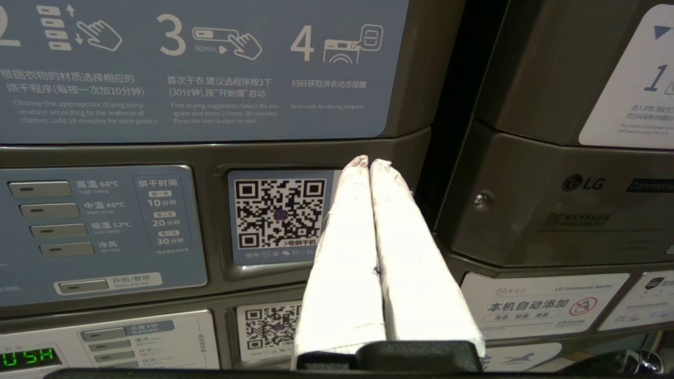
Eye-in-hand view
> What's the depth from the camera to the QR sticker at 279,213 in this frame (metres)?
The QR sticker at 279,213 is at a depth of 0.248 m.
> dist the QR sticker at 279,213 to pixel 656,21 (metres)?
Between the QR sticker at 279,213 and pixel 656,21, the distance is 0.275 m.
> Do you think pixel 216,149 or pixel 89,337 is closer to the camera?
Looking at pixel 216,149 and pixel 89,337, the camera sits closer to pixel 216,149.
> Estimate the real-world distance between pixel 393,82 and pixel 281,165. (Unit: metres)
Taking depth into account, pixel 393,82 and pixel 281,165 are 0.088 m apart.
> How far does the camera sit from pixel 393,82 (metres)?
From where the picture was taken, pixel 393,82 is about 0.213 m away.
